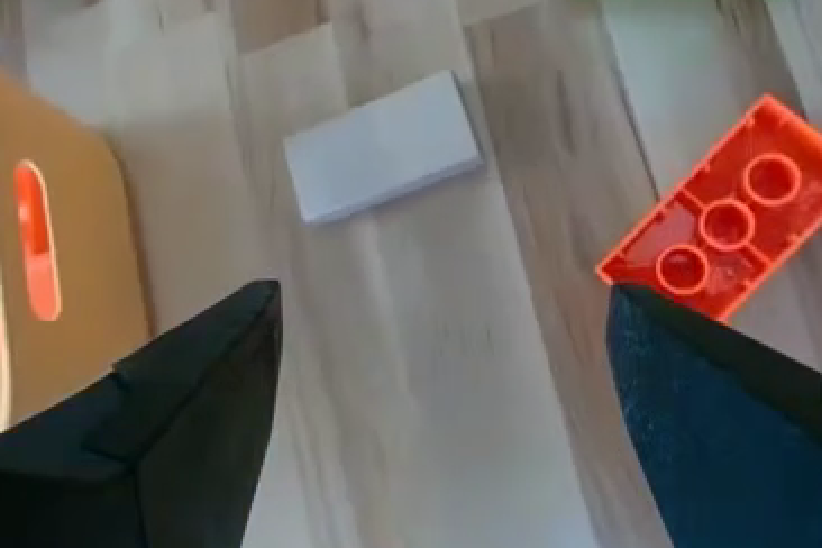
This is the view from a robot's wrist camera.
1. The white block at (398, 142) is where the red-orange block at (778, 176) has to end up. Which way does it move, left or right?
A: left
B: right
A
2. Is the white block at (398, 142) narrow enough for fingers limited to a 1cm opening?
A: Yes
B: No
B
